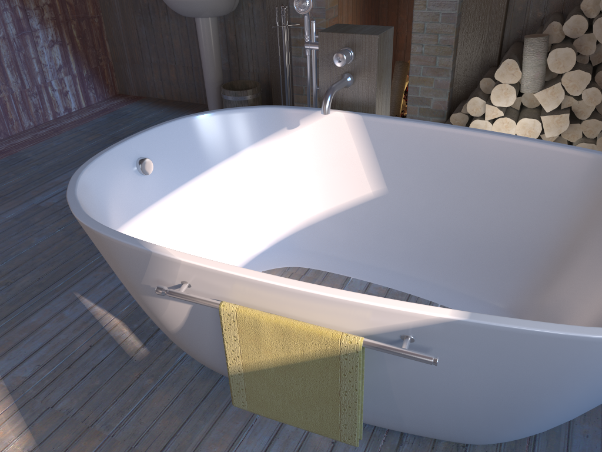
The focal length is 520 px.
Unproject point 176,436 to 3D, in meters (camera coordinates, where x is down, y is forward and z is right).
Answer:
(0.65, 1.62, -0.39)

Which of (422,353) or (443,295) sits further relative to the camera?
(443,295)

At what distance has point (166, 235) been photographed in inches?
83.1

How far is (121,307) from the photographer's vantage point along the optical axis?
7.11 feet

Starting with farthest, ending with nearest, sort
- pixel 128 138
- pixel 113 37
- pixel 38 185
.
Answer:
pixel 113 37 > pixel 38 185 > pixel 128 138

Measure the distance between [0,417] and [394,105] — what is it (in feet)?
10.3

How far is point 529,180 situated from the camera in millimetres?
1881

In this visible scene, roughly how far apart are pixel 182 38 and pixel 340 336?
148 inches

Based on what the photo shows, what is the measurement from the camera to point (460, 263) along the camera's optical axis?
6.88 feet

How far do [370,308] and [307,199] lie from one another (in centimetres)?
127

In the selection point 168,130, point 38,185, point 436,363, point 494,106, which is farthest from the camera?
point 38,185

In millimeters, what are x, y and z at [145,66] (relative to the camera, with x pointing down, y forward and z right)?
(-1408, 4598, -1371)

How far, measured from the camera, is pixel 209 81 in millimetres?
4054

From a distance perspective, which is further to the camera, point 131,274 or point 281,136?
point 281,136

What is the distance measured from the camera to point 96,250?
8.38 feet

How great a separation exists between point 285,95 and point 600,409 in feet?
8.97

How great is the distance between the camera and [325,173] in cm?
230

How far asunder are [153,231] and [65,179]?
1549 millimetres

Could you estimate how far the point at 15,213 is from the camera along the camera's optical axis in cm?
292

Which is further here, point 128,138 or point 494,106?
point 494,106

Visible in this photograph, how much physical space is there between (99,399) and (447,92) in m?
2.66

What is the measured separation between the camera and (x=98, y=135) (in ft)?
13.0

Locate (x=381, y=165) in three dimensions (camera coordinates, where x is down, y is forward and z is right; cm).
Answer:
(-25, 217, 33)
